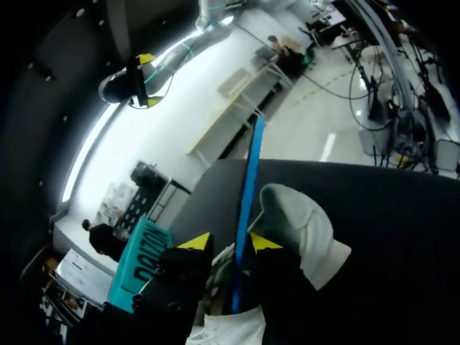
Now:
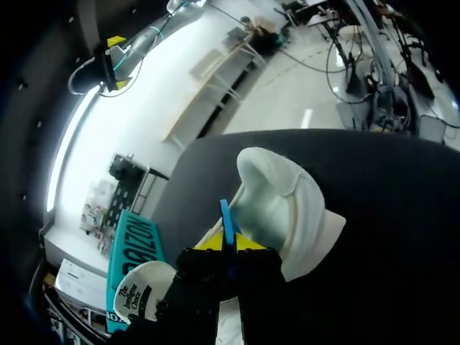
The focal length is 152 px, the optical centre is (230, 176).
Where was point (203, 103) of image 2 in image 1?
[230, 122]
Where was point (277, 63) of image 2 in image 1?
[303, 85]
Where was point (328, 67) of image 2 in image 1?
[351, 93]
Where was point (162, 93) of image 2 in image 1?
[190, 107]
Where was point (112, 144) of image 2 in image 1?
[136, 150]
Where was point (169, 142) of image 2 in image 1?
[194, 156]
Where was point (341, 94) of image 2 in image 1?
[363, 121]
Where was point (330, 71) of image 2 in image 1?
[353, 97]
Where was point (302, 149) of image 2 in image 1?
[319, 182]
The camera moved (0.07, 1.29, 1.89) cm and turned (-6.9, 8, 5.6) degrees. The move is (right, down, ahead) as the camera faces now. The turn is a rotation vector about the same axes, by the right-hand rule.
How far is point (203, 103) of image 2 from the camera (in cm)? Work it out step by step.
In image 1: (230, 122)
Lens distortion: too large to triangulate
Depth ≈ 287.8 cm
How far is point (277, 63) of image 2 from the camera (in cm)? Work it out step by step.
In image 1: (303, 85)
Lens distortion: too large to triangulate
Depth ≈ 232.7 cm
